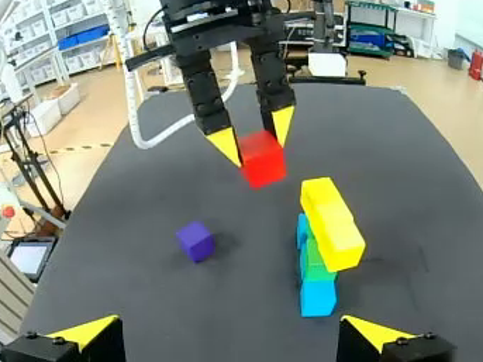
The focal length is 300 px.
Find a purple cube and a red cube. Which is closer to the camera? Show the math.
Purple cube: pixel (196, 240), depth: about 32.9 cm
Red cube: pixel (262, 152), depth: about 22.3 cm
Depths: 22.3 < 32.9
Closer to the camera: red cube
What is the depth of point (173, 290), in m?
0.319
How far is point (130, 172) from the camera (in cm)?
48.1
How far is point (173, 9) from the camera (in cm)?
12.4
